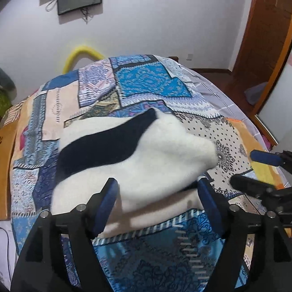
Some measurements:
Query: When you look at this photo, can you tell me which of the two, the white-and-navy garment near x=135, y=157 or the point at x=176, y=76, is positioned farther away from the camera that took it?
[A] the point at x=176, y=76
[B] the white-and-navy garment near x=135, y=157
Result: A
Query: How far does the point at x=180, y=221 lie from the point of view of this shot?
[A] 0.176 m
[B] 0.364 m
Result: A
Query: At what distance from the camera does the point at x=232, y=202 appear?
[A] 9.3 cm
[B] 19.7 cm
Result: B
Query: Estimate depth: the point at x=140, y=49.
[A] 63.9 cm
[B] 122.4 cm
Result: B
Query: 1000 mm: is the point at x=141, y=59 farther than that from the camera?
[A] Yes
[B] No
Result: B
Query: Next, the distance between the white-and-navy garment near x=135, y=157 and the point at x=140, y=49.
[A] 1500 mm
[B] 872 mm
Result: A
